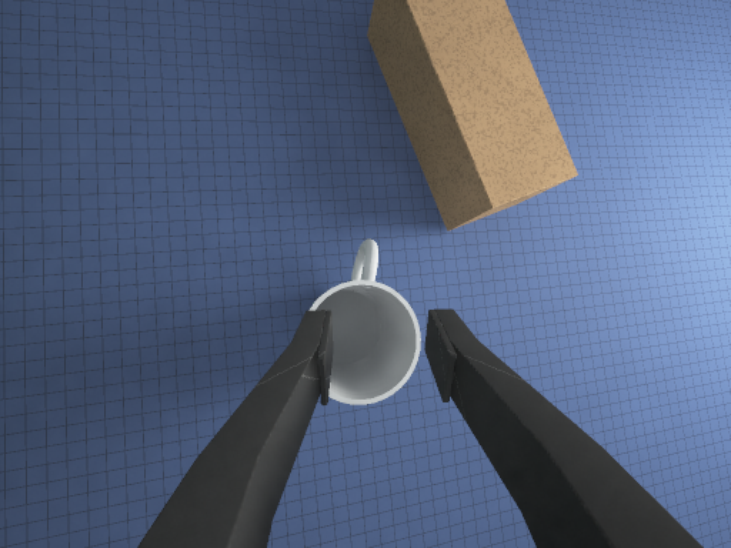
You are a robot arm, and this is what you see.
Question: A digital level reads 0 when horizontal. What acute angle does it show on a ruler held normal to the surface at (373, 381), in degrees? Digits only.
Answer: 0

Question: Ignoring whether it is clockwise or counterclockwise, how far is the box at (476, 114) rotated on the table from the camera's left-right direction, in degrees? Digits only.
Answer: 68

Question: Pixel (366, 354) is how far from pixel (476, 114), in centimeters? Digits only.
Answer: 23.0

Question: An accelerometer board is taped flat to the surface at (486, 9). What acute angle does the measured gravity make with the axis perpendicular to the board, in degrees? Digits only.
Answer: 0

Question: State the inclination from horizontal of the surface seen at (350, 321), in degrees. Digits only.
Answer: 0

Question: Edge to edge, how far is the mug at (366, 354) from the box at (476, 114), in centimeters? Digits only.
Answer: 9.6

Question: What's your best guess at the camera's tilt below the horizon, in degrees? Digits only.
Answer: 79

